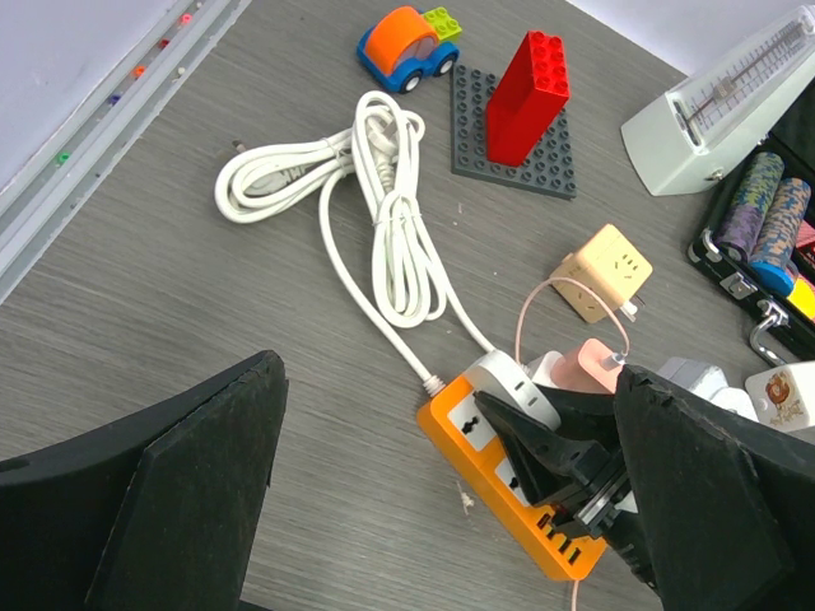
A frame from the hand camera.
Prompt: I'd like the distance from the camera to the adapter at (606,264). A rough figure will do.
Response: Approximately 45 centimeters.

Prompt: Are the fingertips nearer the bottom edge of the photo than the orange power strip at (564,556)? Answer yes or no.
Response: No.

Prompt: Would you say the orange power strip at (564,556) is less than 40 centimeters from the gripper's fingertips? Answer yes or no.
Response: Yes.

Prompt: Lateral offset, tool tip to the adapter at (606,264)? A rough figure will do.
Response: 12 centimeters right.

